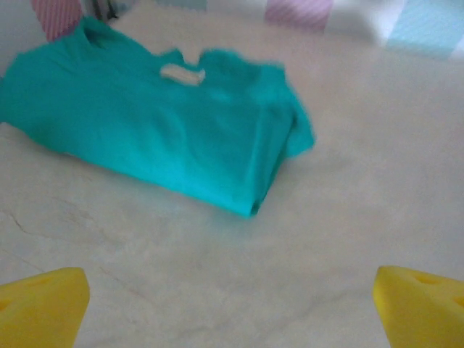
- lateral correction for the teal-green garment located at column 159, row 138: left
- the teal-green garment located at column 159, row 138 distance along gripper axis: 0.124 m
